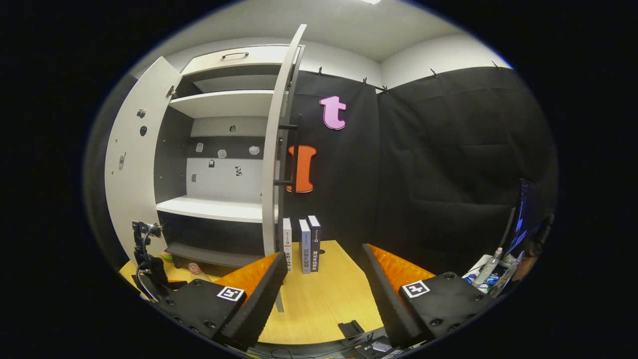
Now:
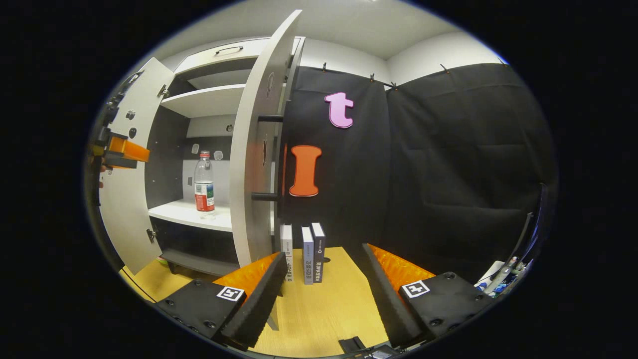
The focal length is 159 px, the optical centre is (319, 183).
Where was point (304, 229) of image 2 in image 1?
[301, 221]
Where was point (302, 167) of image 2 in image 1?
[298, 166]
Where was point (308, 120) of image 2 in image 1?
[305, 122]
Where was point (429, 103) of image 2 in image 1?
[418, 107]
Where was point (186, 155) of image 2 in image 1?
[189, 153]
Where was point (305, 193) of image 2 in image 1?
[301, 189]
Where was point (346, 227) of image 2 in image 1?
[339, 219]
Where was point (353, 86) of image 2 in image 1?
[346, 90]
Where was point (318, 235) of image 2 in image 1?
[314, 225]
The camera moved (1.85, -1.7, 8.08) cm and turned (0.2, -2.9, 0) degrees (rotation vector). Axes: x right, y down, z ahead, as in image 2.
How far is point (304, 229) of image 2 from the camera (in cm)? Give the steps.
Match in image 1: (301, 221)
Lens distortion: too large to triangulate
Depth by eye: about 68.1 cm
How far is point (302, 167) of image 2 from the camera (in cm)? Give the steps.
Match in image 1: (298, 166)
Lens distortion: small
With the camera's turn undone = (298, 166) rotated by (-0.2, 2.9, 0) degrees = (306, 167)
Parallax in x = 306 - 302 = 4 px, too small to triangulate
Depth by eye: about 90.2 cm
